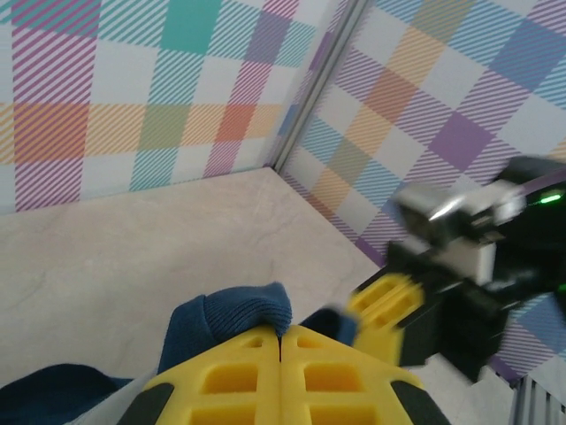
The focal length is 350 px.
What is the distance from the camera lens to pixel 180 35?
1.633 feet

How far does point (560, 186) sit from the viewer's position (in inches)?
9.51

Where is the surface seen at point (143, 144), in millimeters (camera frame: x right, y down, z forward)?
(-226, -116, 584)

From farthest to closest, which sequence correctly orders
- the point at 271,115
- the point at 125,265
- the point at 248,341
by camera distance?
the point at 271,115
the point at 125,265
the point at 248,341

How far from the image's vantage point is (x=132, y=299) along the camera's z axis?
46.1 cm

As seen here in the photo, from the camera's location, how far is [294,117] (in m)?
0.865

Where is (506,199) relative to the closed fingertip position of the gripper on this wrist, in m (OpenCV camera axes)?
(0.142, -0.044, 0.122)

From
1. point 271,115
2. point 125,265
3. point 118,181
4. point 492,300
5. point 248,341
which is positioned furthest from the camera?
point 271,115

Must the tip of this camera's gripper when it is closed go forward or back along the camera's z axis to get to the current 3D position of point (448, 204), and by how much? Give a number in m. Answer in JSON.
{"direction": "forward", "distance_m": 0.125}

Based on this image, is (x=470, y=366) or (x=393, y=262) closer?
(x=470, y=366)

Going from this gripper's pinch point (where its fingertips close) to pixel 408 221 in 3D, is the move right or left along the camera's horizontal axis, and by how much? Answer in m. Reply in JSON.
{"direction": "right", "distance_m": 0.092}

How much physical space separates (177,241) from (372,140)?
19.23 inches

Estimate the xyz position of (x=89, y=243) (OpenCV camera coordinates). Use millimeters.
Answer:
(-272, 44, 498)

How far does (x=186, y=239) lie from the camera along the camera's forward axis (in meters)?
0.587

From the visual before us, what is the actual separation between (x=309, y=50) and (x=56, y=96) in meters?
0.504

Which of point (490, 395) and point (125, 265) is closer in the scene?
point (125, 265)

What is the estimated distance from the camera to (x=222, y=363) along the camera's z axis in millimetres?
71

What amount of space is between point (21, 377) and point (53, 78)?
335 mm

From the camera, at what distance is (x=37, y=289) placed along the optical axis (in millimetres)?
418

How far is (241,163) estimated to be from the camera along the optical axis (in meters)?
0.842

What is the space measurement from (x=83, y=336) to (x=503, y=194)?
0.440 m

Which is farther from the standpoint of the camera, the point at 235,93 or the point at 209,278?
the point at 235,93

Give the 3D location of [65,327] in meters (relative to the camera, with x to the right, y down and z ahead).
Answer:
(-0.247, 0.132, 0.399)

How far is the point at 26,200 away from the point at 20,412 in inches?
11.66

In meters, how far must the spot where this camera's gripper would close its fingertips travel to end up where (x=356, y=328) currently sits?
0.157

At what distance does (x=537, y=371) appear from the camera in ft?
2.247

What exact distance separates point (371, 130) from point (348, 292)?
0.371 metres
